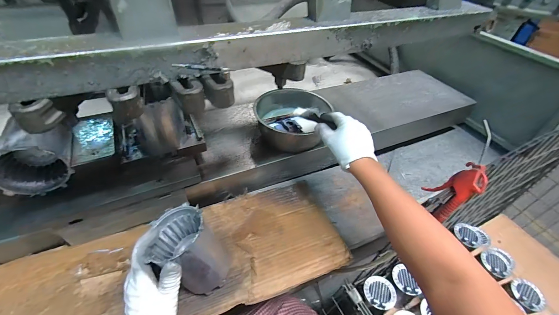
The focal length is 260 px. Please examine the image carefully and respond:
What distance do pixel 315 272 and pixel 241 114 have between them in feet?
1.43

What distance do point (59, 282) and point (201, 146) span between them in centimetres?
32.3

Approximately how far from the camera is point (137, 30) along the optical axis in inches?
10.58

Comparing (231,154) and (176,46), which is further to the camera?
(231,154)

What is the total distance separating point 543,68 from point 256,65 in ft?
2.62

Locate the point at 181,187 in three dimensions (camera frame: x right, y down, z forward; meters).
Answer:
(-0.188, 0.057, 0.498)

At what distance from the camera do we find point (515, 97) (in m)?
0.76

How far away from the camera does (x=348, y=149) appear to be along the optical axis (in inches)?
17.37

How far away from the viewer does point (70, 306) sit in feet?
1.33

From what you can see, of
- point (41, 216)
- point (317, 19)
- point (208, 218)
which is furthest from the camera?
point (208, 218)

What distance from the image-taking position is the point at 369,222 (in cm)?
54.8

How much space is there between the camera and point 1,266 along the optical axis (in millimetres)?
434

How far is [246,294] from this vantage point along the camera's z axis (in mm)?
432

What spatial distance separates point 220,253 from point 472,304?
0.34 meters

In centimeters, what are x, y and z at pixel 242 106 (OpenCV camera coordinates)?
(-10.4, -14.2, 72.1)

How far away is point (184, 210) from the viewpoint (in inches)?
16.44

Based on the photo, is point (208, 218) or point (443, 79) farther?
point (443, 79)

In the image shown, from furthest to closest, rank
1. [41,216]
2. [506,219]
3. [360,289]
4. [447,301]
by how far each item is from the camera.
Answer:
1. [506,219]
2. [360,289]
3. [41,216]
4. [447,301]

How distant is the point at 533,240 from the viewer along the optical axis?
1.05 meters

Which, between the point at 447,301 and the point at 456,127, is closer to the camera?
the point at 447,301

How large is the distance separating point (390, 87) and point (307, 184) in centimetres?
48.4

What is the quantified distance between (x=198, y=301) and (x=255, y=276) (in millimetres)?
97

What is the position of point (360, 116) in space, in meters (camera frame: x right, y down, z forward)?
(0.223, -0.113, 0.714)
